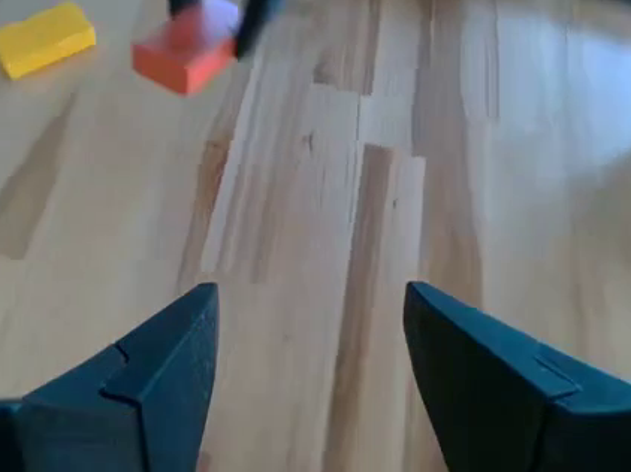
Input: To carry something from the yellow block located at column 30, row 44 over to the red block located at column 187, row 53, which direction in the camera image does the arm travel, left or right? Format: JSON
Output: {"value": "right"}
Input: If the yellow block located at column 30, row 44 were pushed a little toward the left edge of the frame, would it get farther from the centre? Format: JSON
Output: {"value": "yes"}
